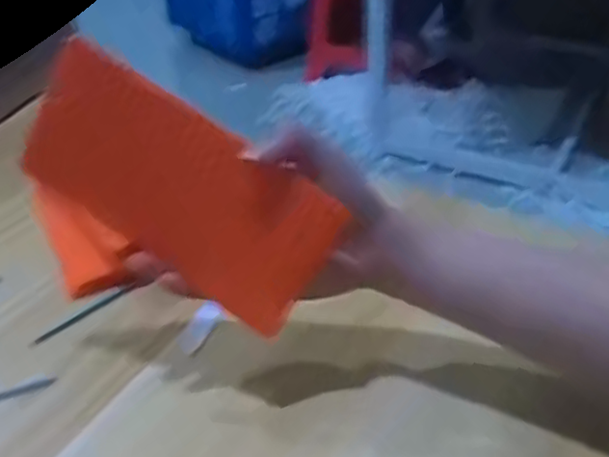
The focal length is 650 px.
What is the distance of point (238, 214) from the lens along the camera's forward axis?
0.387 m

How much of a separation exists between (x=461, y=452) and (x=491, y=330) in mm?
77

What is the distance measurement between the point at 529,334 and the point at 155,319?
0.915 feet

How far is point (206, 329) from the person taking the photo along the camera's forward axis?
0.496m

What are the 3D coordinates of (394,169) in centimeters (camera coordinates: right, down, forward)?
(32.4, -21.3, 233.9)

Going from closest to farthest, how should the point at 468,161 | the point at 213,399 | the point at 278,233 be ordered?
the point at 278,233 < the point at 213,399 < the point at 468,161

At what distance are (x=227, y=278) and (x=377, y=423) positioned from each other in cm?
13.4

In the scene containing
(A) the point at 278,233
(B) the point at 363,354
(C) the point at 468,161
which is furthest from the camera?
(C) the point at 468,161

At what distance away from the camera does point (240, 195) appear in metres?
0.383

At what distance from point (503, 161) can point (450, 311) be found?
1.967 metres

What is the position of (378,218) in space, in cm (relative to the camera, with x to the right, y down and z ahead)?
(4.7, -0.6, 41.5)

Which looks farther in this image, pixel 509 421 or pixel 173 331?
pixel 173 331

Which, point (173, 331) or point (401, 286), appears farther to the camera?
point (173, 331)

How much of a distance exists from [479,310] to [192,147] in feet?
0.661

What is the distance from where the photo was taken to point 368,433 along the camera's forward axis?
0.414 meters

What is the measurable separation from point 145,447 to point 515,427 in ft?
0.759

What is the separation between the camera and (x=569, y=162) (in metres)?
2.099

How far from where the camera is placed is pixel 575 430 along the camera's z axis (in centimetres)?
42.7

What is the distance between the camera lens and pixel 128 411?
41.9 cm

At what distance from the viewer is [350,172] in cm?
40.9

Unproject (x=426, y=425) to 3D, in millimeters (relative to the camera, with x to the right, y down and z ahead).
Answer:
(77, 124, 409)

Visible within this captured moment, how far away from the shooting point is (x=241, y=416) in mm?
424

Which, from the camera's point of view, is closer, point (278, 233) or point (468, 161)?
point (278, 233)
